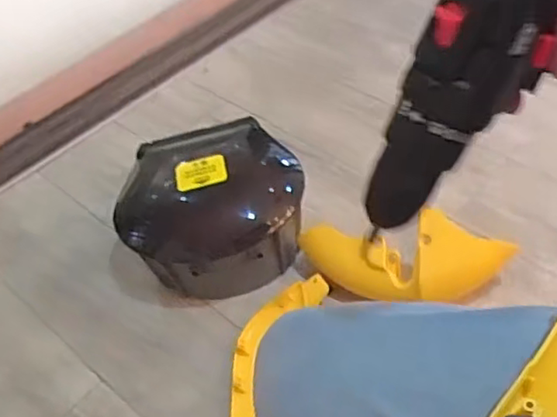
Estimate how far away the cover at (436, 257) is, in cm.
96.6
